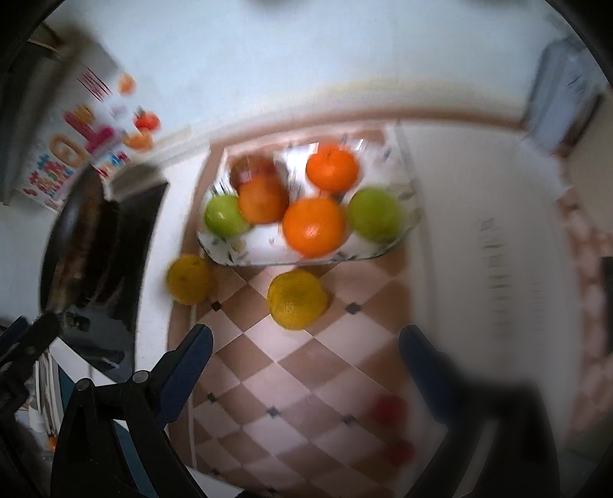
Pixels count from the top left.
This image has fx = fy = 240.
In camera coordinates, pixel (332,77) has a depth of 27.4 centimeters.
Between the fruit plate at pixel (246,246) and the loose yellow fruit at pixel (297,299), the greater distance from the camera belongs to the fruit plate.
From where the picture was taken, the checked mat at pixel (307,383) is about 22.3 centimeters away.
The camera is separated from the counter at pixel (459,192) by 23.9 centimeters.
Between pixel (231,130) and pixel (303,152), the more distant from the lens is pixel (231,130).
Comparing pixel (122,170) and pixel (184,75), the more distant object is pixel (122,170).
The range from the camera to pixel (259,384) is 23.4 centimeters.
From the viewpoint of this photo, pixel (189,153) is 40.5 centimeters away.
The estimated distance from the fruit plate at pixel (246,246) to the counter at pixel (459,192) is 27.7 centimeters.
